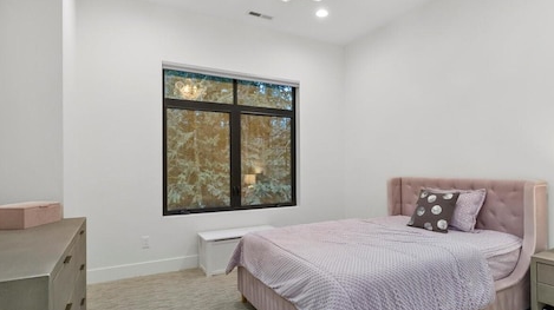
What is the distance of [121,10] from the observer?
376 cm

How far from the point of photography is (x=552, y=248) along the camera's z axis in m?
2.47

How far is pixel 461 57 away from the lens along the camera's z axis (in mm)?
3274

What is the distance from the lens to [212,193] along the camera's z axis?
4.26 meters

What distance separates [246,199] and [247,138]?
0.84 m

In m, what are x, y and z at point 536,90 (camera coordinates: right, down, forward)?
(2.25, -0.56, 2.63)

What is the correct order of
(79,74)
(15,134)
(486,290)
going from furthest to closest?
(79,74) > (15,134) > (486,290)

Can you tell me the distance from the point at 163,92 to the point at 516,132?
376 centimetres

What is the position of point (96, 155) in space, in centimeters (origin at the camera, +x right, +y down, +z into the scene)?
(-185, 1, 358)

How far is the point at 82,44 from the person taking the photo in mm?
3585

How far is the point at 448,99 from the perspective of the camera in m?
3.39

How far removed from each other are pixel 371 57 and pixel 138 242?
375 centimetres

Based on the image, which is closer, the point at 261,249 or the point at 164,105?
the point at 261,249

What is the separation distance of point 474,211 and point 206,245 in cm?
274

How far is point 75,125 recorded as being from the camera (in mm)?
3417

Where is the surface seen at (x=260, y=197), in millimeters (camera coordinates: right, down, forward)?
(-212, 603, 4572)

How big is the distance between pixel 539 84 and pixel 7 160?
4.20 m

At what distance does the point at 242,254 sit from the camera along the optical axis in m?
2.75

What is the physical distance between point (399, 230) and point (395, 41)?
8.39 ft

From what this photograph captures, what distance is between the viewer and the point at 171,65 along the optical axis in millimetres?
4000

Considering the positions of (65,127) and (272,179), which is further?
(272,179)

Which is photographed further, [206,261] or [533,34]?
[206,261]

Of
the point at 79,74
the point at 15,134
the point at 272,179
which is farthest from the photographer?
the point at 272,179
